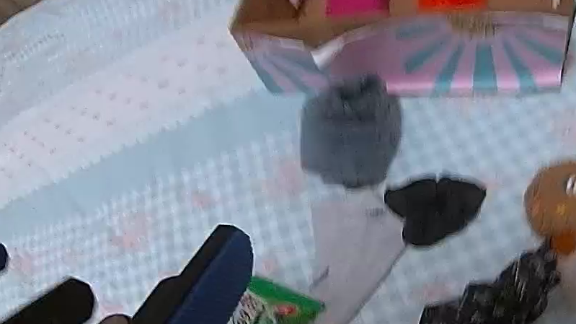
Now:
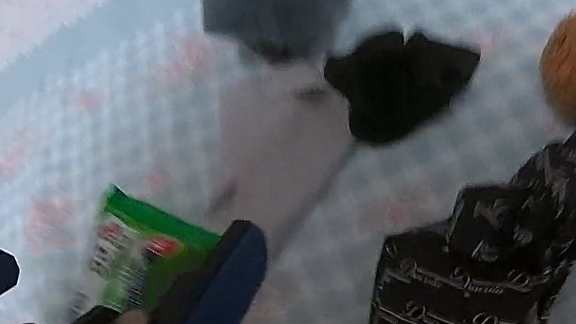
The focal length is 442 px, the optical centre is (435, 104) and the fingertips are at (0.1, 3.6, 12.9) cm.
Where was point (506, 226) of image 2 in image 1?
[490, 305]
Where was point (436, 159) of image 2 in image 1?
[456, 258]
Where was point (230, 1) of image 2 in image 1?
[324, 156]
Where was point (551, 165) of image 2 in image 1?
[519, 270]
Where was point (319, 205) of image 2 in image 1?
[383, 284]
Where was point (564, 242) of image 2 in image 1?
[523, 314]
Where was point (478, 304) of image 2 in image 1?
out of view
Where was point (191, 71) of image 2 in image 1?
[287, 186]
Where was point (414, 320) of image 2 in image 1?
out of view
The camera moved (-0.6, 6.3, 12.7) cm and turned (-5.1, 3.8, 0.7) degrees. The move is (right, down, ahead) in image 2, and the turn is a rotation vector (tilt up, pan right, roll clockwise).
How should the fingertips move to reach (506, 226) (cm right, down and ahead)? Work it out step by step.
Match in image 1: (490, 305)
Lens distortion: too large to triangulate
Depth ~ 14.3 cm
Right of the camera ~ 2.3 cm
Down from the camera ~ 4.1 cm
Offset = (right, down, depth) - fingertips = (2.3, 4.1, 14.3) - (0.1, 3.6, 12.9) = (2.2, 0.5, 1.4) cm
Would the fingertips close on that exact spot? maybe
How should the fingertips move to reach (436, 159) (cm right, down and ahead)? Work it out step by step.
Match in image 1: (456, 258)
Lens distortion: too large to triangulate
Depth ~ 20.5 cm
Right of the camera = (x - centre x) * depth / focal length = (436 - 435) * 20.5 / 442 = 0.0 cm
Down from the camera = (y - centre y) * depth / focal length = (159 - 104) * 20.5 / 442 = 2.6 cm
Offset = (right, down, depth) - fingertips = (0.0, 2.6, 20.5) - (0.1, 3.6, 12.9) = (-0.1, -1.0, 7.6) cm
Would the fingertips close on that exact spot? no
